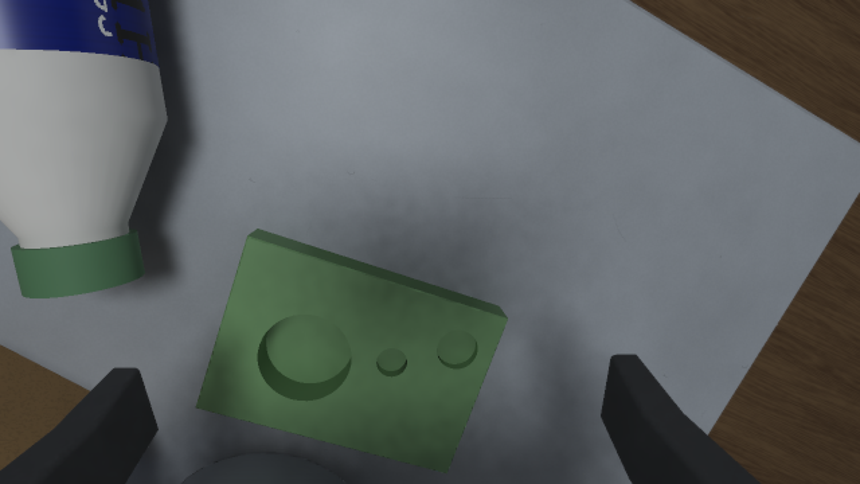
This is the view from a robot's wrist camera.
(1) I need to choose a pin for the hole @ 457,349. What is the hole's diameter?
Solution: 0.014 m
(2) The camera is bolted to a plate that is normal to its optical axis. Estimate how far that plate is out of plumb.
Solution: 78°
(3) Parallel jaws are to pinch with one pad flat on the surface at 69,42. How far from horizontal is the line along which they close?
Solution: 48°
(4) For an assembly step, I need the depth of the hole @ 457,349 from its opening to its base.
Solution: 0.004 m
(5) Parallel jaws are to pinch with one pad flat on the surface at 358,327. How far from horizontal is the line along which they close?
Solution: 90°
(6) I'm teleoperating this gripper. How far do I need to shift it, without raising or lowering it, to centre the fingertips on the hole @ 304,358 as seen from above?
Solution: 0.031 m
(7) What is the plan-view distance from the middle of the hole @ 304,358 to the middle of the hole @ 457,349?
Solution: 0.052 m
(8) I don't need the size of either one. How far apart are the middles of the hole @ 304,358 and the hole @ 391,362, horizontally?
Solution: 0.030 m
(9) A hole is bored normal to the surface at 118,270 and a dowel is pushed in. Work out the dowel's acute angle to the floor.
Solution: 28°
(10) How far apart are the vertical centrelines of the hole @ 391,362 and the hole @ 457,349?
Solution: 0.023 m
